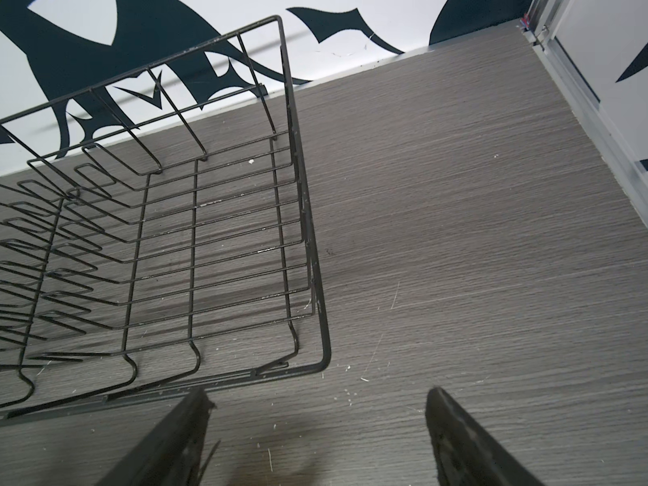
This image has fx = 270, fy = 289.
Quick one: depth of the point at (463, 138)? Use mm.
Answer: About 335 mm.
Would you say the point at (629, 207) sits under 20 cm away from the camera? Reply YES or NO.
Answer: NO
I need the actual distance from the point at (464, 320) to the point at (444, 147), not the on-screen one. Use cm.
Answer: I get 19.4 cm.
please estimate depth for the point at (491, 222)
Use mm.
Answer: Close to 291 mm.
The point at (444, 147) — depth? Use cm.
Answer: Depth: 33.6 cm.
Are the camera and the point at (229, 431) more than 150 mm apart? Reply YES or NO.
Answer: YES
